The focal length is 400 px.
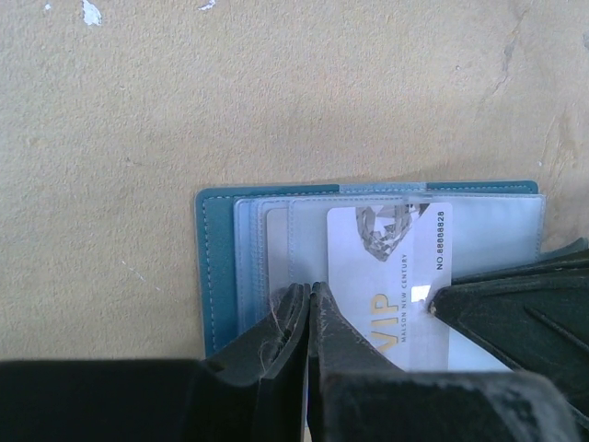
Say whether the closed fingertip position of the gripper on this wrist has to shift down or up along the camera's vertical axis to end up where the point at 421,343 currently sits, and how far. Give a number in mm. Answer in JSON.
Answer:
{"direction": "down", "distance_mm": 27}

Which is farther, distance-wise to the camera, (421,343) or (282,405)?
(421,343)

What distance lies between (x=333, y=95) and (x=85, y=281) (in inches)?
4.49

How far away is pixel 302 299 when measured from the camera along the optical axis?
4.75 inches

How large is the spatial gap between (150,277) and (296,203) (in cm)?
5.8

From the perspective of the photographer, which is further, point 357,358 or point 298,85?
point 298,85

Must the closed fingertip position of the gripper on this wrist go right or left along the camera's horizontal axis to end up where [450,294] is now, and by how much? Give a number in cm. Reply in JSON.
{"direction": "right", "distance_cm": 5.8}

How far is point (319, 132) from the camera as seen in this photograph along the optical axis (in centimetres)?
16.2

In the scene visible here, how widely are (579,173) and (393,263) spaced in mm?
162

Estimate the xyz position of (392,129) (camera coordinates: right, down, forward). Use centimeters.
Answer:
(4.4, -4.1, 17.5)

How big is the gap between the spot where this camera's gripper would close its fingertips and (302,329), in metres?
0.051

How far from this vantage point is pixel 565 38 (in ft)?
0.693

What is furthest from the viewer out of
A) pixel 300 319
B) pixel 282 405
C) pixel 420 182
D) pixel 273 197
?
pixel 420 182

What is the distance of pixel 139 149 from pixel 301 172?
0.195 feet

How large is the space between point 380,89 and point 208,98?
7.4 centimetres

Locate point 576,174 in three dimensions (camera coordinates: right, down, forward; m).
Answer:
(0.175, -0.029, 0.229)

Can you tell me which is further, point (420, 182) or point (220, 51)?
point (420, 182)

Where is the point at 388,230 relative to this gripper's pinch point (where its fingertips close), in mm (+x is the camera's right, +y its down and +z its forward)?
(32, -23, 8)

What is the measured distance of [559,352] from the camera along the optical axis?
142 millimetres

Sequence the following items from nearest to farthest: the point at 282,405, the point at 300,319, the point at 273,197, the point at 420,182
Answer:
the point at 282,405
the point at 300,319
the point at 273,197
the point at 420,182

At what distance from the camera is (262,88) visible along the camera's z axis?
15.1cm

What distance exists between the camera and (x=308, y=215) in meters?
0.152

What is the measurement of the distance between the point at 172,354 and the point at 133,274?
34 millimetres

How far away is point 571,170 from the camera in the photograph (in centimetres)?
22.6

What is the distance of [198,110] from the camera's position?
0.470ft

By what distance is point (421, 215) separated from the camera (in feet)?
0.519

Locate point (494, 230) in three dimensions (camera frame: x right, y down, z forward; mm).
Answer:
(90, 4, 170)
